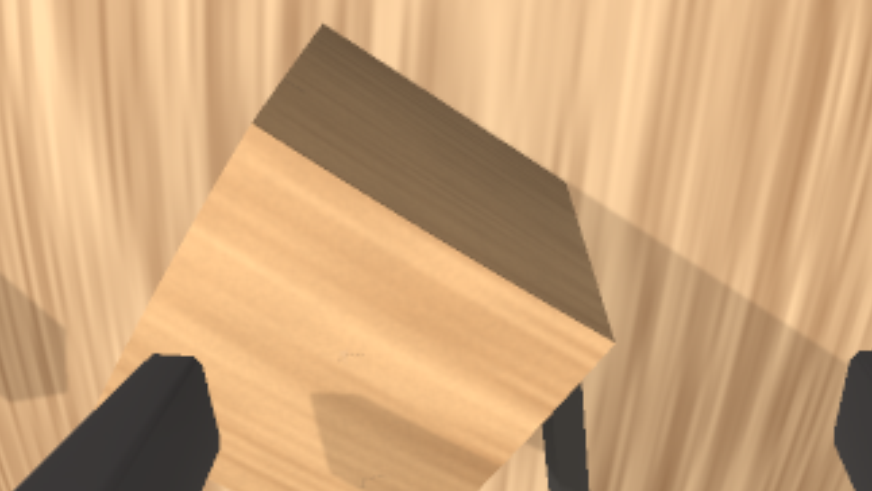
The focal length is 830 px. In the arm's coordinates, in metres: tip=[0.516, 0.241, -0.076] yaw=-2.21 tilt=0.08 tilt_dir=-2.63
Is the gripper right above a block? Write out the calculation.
Block: pixel (373, 303)
Where the gripper would land: (519, 352)
Error right in the image ≈ -0.015 m
Error up in the image ≈ 0.007 m
Image right, in the arm's axes = (cos(yaw), sin(yaw)) = (cos(-2.21), sin(-2.21)) = (-0.597, -0.803)
Image up, in the arm's axes = (-sin(yaw), cos(yaw)) = (0.803, -0.597)
Move = error right × image right + error up × image up = -0.015 × (-0.597, -0.803) + 0.007 × (0.803, -0.597) = (0.015, 0.008) m
Target = tip + move = (0.516, 0.241) + (0.015, 0.008) = (0.531, 0.249) m
Length of the move = √(0.015² + 0.008²) = 0.017 m
Lined up (within 0.02 m)? 0.017 < 0.02, so yes
